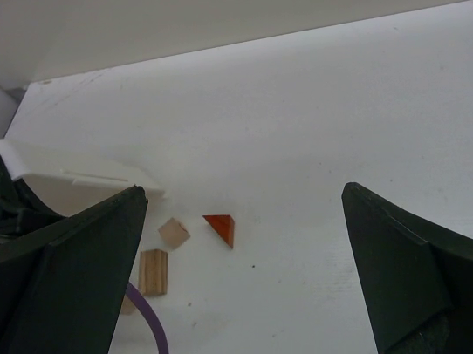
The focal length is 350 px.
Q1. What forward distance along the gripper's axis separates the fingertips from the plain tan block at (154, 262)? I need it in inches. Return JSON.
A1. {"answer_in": 4.2}

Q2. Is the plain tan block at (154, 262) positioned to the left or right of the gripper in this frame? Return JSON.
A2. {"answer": "left"}

